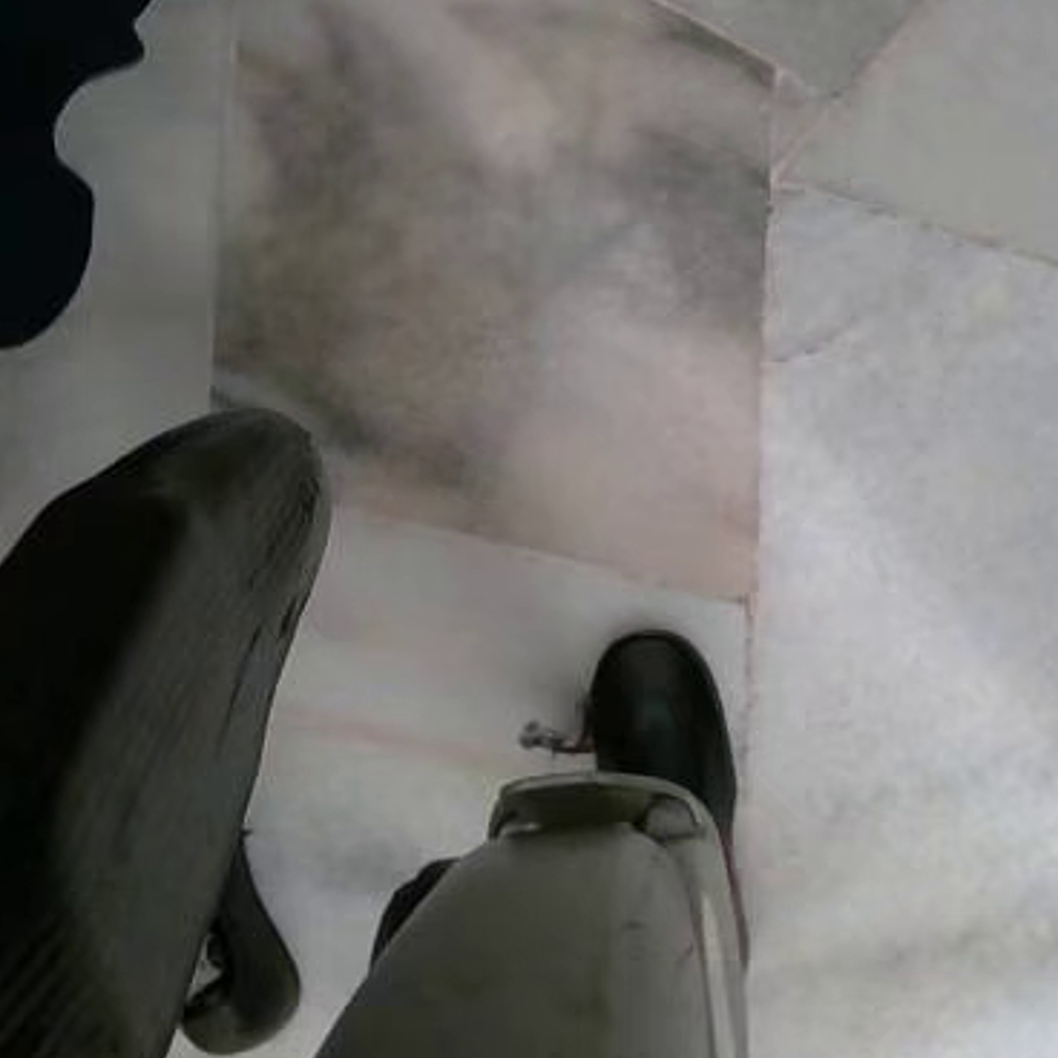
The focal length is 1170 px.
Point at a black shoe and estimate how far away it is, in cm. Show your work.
Location: (654, 705)
Endpoints: (596, 761), (727, 728)
Size in the image = sqrt((727 - 596)**2 + (761 - 728)**2) = 135 px
Actual size ~ 7.0 cm
Depth = focal length * actual size / size in the image = 1170 * 7.0 / 135 = 60.7 cm
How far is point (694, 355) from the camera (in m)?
0.638
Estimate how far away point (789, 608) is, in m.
0.626
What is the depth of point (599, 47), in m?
0.652
